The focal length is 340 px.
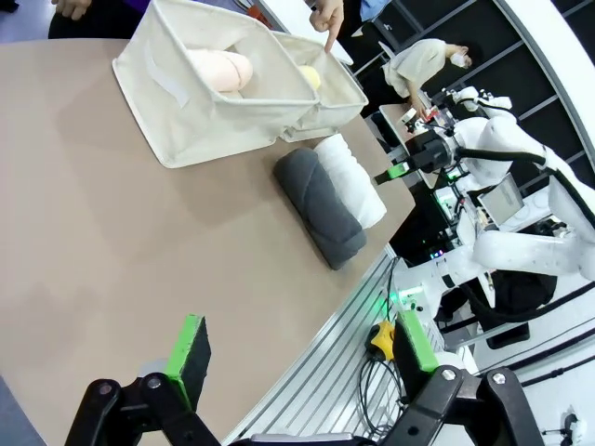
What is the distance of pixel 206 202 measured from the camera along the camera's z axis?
1.514 feet

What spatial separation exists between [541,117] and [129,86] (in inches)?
177.67

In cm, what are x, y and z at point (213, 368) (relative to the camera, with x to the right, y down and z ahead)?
(-9.5, 16.0, 35.6)

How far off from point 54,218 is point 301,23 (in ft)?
4.542

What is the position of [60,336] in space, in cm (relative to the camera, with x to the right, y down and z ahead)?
(-22.1, 10.2, 25.1)

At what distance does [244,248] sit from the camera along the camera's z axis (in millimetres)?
475

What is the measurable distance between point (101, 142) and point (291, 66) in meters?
0.372

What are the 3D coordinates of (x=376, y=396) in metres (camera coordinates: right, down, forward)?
(0.199, 0.422, 0.759)

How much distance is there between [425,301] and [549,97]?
3935mm

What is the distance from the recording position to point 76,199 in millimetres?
320

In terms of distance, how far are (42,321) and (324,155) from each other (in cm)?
59.2

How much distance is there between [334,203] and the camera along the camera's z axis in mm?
572

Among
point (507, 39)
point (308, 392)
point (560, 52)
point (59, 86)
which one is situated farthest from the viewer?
point (507, 39)

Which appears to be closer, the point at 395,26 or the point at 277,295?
the point at 277,295

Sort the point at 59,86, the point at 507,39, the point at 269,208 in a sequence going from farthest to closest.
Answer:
the point at 507,39 → the point at 269,208 → the point at 59,86

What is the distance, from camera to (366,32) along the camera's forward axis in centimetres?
426.5

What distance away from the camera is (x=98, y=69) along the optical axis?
0.410 meters

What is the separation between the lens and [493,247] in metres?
0.836

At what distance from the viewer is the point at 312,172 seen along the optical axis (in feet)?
1.870

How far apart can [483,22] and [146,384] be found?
497.5cm

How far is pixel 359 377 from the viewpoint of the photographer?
751mm

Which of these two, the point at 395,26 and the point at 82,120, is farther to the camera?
the point at 395,26

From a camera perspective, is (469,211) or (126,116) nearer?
(126,116)
